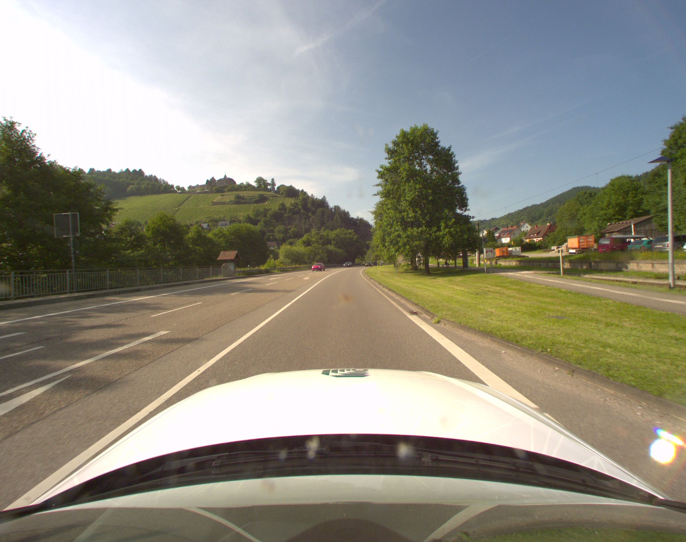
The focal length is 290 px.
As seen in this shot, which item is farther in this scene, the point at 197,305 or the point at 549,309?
the point at 197,305

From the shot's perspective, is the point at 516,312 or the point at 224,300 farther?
the point at 224,300

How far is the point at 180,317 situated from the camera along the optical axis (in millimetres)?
8384

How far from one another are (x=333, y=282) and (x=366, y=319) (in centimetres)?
1433

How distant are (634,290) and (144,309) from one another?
1739 cm

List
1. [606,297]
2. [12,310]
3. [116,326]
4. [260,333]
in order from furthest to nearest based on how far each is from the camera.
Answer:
[12,310]
[606,297]
[116,326]
[260,333]

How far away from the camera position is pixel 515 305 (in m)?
9.02

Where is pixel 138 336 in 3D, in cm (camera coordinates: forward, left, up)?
(612, 437, -137)

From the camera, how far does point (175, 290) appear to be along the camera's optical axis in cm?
1688

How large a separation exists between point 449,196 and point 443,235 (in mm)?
4649

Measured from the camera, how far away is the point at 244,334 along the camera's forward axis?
6166mm

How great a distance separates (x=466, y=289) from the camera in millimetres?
13588

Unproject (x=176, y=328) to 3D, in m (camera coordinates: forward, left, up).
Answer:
(6.90, 4.02, -1.37)

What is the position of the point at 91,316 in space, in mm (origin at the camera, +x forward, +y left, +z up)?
(8695, 7678, -1358)

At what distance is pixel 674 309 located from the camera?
7.05m

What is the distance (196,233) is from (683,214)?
72.7 meters

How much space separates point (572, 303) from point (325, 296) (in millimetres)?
8974

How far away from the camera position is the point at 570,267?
1206 inches

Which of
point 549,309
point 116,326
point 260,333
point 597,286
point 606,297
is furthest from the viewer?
point 597,286

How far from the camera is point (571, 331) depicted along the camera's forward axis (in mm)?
5592

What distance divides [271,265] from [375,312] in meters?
42.3

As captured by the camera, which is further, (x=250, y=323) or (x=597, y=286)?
(x=597, y=286)

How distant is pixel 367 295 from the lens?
13.3m
